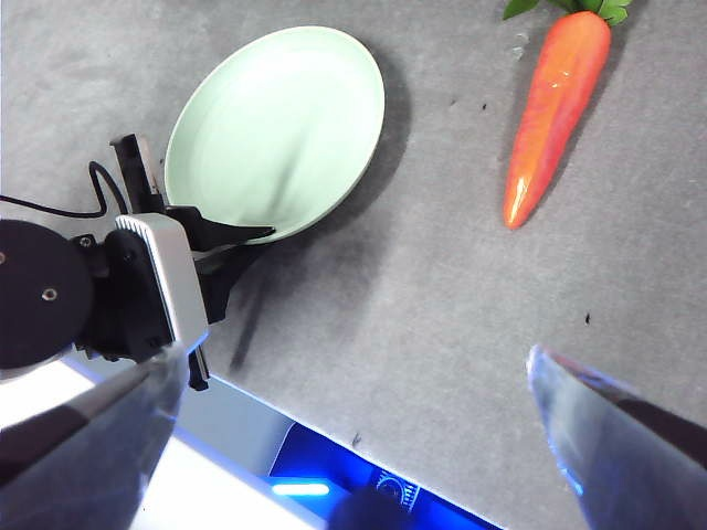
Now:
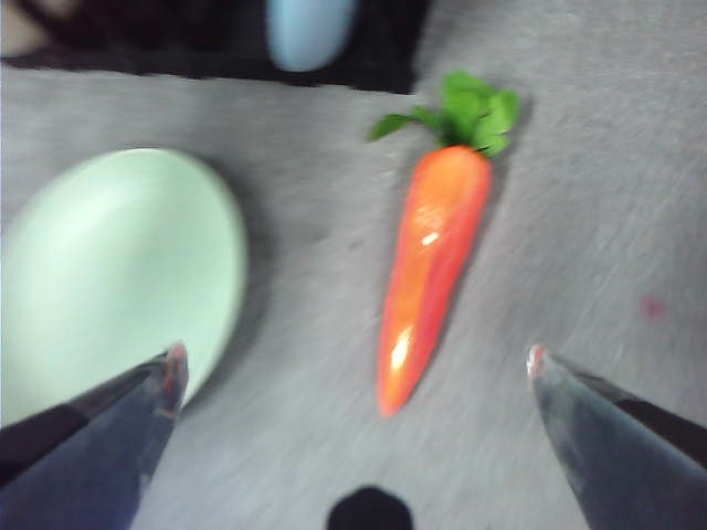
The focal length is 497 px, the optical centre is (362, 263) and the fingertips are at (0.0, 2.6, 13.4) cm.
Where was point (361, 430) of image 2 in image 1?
[486, 242]
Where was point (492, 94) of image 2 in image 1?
out of view
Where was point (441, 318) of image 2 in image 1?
[560, 157]
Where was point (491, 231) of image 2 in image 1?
[607, 91]
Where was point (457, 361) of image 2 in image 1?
[572, 192]
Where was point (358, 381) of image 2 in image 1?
[484, 209]
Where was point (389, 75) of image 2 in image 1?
out of view
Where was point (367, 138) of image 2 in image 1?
[499, 20]
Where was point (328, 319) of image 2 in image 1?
[459, 165]
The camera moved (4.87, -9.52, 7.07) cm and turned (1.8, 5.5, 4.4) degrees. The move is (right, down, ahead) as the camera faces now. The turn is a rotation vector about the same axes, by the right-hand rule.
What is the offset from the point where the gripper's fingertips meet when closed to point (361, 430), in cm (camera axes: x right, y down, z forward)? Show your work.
In image 1: (486, 242)
Lens distortion: small
With the camera's turn undone = (486, 242) rotated by (-1.8, -5.5, -4.4) degrees = (435, 250)
Shift in y = 250 − 430 = -180 px
Pixels from centre = 250 − 263 = -13 px
Depth = (focal length × move down − pixels from centre × move ahead) / shift = (497 × (-9.52) − (-13) × 7.07) / (-180) = (-4731.44 − (-91.91)) / (-180) = -4639.53 / (-180) = 25.8 cm
Right of the camera = (x − centre x) × depth / focal length = (361 − 362) × 25.8 / 497 = -0.1 cm
Down from the camera = (y − centre y) × depth / focal length = (430 − 263) × 25.8 / 497 = 8.7 cm
From the fingertips = (right, down, depth) − fingertips = (-0.1, 8.7, 25.8) − (0.0, 2.6, 13.4) = (-0.1, 6.1, 12.4) cm
Between the fingers? no
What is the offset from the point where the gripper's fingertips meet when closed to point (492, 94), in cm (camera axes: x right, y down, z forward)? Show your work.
In image 1: out of view, so can't triangulate
Depth ≈ 26.4 cm
Right of the camera = (x − centre x) × depth / focal length = (492 − 362) × 26.4 / 497 = 6.9 cm
Down from the camera = (y − centre y) × depth / focal length = (94 − 263) × 26.4 / 497 = -9.0 cm
From the fingertips = (right, down, depth) − fingertips = (6.9, -9.0, 26.4) − (0.0, 2.6, 13.4) = (6.9, -11.6, 13.0) cm
Between the fingers? no
